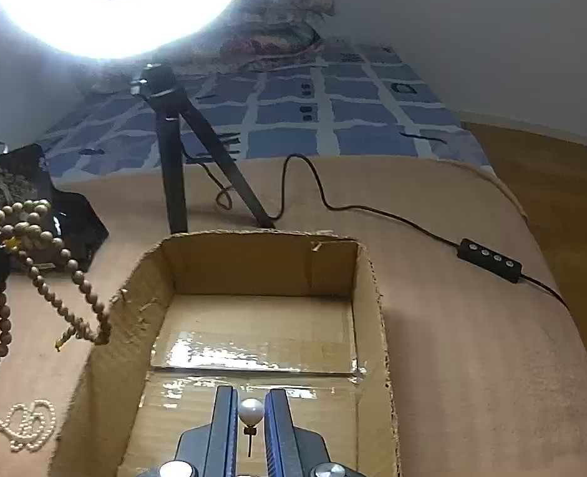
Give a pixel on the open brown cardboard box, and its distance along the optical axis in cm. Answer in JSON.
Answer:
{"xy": [370, 313], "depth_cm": 24.6}

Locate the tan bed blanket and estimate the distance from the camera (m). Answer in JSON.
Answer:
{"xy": [489, 375], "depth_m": 0.255}

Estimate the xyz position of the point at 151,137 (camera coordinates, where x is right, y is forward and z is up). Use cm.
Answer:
(-25.7, 66.9, 19.6)

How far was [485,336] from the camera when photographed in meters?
0.285

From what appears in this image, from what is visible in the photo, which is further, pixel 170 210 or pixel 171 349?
pixel 170 210

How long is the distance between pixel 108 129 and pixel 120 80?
36.0cm

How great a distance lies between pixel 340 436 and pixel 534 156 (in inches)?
60.57

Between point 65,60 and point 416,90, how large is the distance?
990mm

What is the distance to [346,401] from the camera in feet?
0.790

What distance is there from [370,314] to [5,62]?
1.009 m

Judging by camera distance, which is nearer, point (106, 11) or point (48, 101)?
point (106, 11)

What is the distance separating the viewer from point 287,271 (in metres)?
0.306

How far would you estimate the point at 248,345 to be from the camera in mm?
280

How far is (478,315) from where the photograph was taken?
303 millimetres

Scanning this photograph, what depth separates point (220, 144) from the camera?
34.9cm

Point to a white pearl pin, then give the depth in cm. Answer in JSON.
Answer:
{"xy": [250, 414], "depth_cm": 10.9}

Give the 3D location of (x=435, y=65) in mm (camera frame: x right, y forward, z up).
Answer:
(602, 1410, 730)

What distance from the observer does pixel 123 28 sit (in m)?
0.251

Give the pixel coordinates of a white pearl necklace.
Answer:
(19, 424)

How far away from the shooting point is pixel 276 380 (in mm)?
255

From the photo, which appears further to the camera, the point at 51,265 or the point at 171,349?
the point at 51,265
